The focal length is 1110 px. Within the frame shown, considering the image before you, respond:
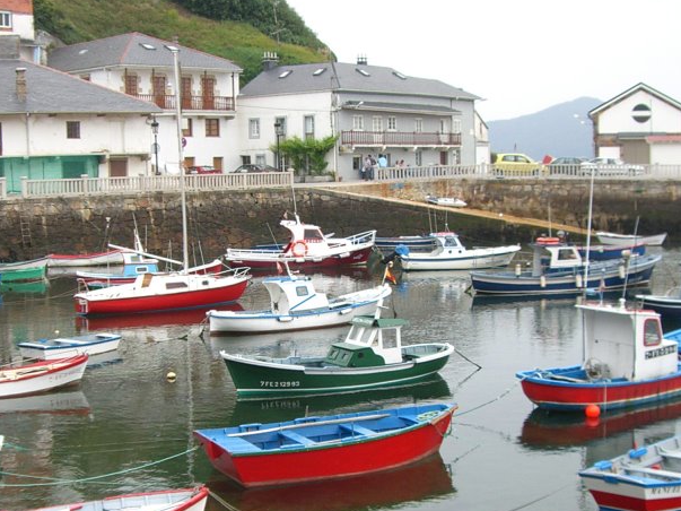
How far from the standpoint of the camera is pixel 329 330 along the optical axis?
37949 mm

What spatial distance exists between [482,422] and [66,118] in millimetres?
38002

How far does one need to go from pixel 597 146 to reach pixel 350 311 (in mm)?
40307

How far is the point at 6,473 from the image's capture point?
22.1m

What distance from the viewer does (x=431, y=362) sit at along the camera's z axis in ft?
92.4

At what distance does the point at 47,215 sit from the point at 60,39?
102ft

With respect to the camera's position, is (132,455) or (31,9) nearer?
(132,455)

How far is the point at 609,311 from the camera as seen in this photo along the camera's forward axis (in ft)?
87.3

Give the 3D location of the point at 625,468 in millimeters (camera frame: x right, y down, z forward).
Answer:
(5025, 3759, 19452)

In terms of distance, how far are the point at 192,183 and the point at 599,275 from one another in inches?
882

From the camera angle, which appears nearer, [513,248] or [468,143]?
[513,248]

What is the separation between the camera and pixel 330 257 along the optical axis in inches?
2122

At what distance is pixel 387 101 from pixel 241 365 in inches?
1838

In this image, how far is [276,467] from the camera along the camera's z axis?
67.5ft

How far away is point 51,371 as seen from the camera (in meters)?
28.4

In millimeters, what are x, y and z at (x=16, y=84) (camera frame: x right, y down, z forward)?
(-16806, -8858, 57589)

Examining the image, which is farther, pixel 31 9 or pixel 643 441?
pixel 31 9

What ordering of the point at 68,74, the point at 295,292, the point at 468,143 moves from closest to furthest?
the point at 295,292
the point at 68,74
the point at 468,143

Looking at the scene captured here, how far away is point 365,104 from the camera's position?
2724 inches

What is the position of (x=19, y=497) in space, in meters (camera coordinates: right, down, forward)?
(-5.99, 4.52, 20.37)

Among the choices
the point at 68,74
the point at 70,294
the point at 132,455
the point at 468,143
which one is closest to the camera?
the point at 132,455

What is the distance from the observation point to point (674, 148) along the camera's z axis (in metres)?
72.5

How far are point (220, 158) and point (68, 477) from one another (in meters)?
50.5
